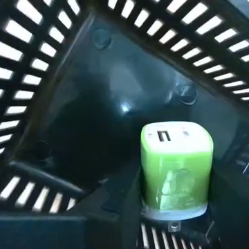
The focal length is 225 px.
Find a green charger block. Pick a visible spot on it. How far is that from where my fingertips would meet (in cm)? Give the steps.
Where the fingertips would meet: pixel (176, 165), depth ≈ 11.0 cm
Green charger block: pixel (175, 166), depth ≈ 8.4 cm
Forward = object depth - fingertip depth = 8.4 - 11.0 = -2.6 cm
Right of the fingertips ≈ -0.2 cm
Down from the fingertips ≈ -0.4 cm
Straight-line distance = √(forward² + right² + down²) = √((-2.6)² + (-0.2)² + (-0.4)²) = 2.6 cm
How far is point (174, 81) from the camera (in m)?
0.120
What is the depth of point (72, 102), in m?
0.109
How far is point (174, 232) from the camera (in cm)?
14.0
